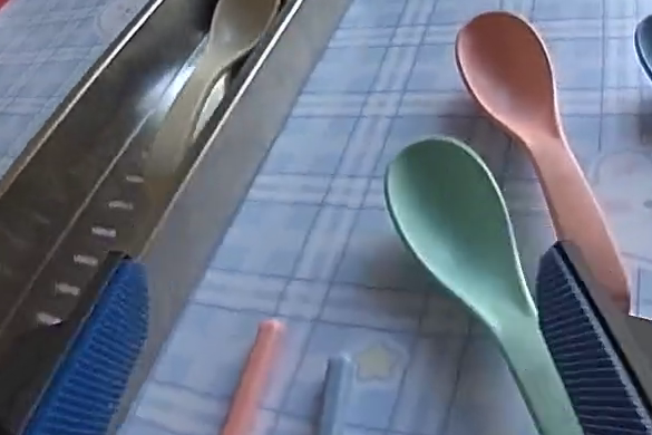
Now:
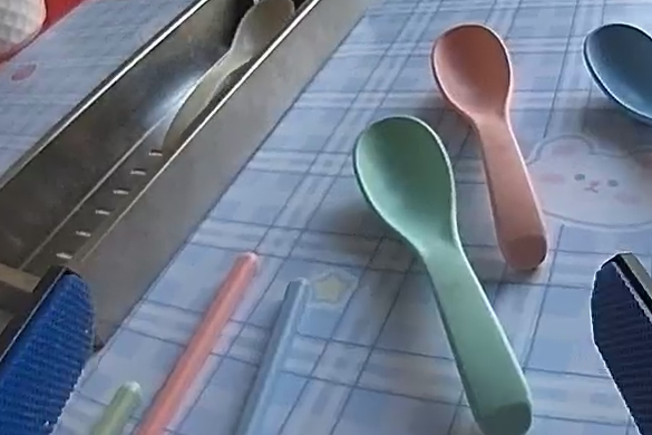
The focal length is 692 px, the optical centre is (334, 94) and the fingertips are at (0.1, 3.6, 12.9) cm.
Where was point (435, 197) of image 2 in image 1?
[491, 243]
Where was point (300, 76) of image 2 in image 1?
[296, 75]
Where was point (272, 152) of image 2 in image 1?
[274, 176]
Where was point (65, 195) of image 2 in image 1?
[36, 237]
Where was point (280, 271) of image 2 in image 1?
[311, 340]
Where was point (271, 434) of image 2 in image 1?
out of view
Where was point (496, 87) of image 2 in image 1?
[538, 92]
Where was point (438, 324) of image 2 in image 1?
[518, 404]
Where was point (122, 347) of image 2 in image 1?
out of view
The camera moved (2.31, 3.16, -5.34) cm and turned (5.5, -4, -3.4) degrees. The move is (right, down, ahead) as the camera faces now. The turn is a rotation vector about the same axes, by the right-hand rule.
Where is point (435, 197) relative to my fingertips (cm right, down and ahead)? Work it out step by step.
Same point in image 1: (491, 243)
Lens distortion: small
Without the rotation = (491, 243) rotated by (-5.5, 4, 3.4) degrees = (536, 329)
Parallax in y = 329 - 197 = 132 px
Pixels from centre = 329 - 94 = 235 px
Depth = (focal length × move down - pixels from centre × move ahead) / parallax = (692 × 3.16 - 235 × (-5.34)) / 132 = (2186.72 - (-1254.9)) / 132 = 3441.62 / 132 = 26.1 cm
Right of the camera = (x - centre x) × depth / focal length = (435 - 334) × 26.1 / 692 = 3.8 cm
Down from the camera = (y - centre y) × depth / focal length = (197 - 94) × 26.1 / 692 = 3.9 cm
From the fingertips = (right, down, depth) - fingertips = (3.8, 3.9, 26.1) - (0.1, 3.6, 12.9) = (3.7, 0.3, 13.2) cm
Between the fingers? no
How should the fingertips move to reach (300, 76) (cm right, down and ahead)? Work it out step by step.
Same point in image 1: (296, 75)
Lens distortion: small
Without the rotation = (296, 75) rotated by (-5.5, 4, 3.4) degrees = (344, 141)
Parallax in y = 141 - 76 = 65 px
Pixels from centre = 141 - 94 = 47 px
Depth = (focal length × move down - pixels from centre × move ahead) / parallax = (692 × 3.16 - 47 × (-5.34)) / 65 = (2186.72 - (-250.98)) / 65 = 2437.7 / 65 = 37.5 cm
Right of the camera = (x - centre x) × depth / focal length = (300 - 334) × 37.5 / 692 = -1.8 cm
Down from the camera = (y - centre y) × depth / focal length = (76 - 94) × 37.5 / 692 = -1.0 cm
From the fingertips = (right, down, depth) - fingertips = (-1.8, -1.0, 37.5) - (0.1, 3.6, 12.9) = (-1.9, -4.6, 24.6) cm
Between the fingers? no
